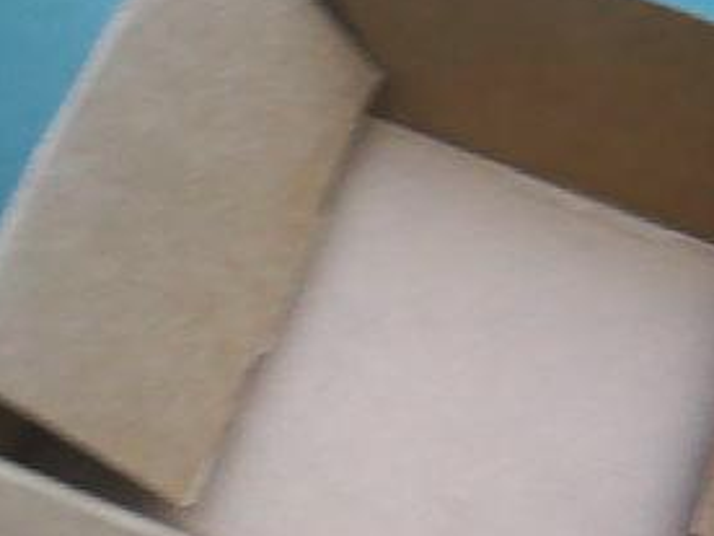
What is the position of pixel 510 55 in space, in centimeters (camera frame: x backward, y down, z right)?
(-42.0, -6.9, 5.0)

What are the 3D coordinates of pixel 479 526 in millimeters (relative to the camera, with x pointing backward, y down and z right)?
(-424, 87, 41)

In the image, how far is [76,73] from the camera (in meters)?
0.492

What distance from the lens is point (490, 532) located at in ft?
1.390

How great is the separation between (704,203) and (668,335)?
48mm

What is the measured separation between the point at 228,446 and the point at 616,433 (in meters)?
0.134

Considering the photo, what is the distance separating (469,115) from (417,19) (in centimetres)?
5.1

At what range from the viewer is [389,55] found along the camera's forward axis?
44.7cm

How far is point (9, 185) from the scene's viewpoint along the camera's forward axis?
47.1 centimetres

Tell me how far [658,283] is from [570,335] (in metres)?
0.039

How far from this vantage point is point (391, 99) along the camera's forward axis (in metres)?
0.472

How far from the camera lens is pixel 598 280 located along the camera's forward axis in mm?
463

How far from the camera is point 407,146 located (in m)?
0.482

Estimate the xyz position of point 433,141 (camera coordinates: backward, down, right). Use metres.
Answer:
(-0.484, -0.048, 0.029)

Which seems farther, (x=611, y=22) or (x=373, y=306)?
(x=373, y=306)

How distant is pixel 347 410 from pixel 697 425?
122mm

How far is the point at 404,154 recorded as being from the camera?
48.1 centimetres

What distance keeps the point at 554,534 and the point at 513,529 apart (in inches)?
0.55

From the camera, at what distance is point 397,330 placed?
1.484 ft
